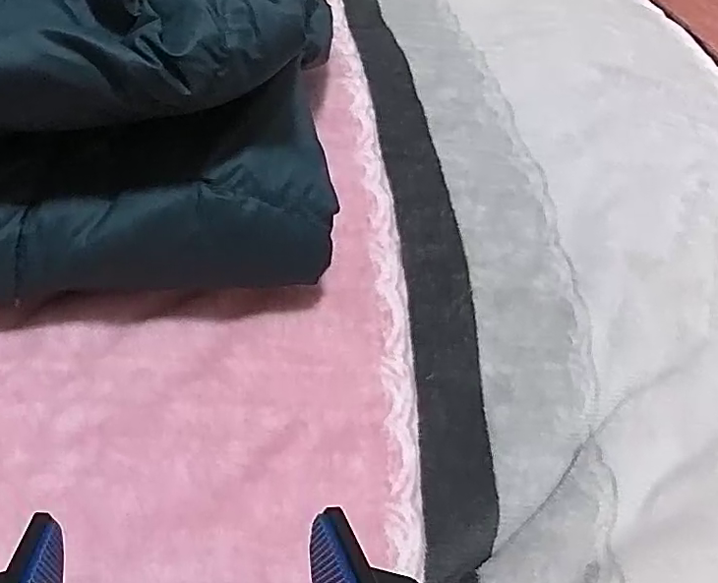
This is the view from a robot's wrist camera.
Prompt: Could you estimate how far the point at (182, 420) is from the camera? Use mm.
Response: 175 millimetres.

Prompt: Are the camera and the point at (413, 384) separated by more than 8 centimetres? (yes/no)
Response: Yes.

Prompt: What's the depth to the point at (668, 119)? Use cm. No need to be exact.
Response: 31 centimetres.

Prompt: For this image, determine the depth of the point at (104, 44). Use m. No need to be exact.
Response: 0.18 metres.

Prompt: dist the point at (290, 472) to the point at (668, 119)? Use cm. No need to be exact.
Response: 30 centimetres.

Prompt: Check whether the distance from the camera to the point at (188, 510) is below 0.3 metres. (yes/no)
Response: Yes.

